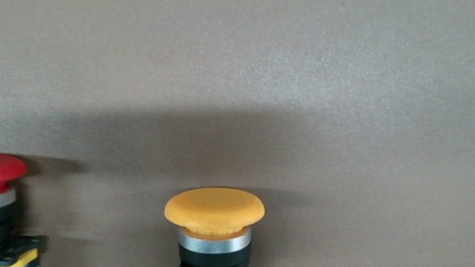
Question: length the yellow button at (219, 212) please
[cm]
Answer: 3.8 cm.

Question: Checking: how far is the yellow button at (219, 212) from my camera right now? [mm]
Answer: 132 mm.

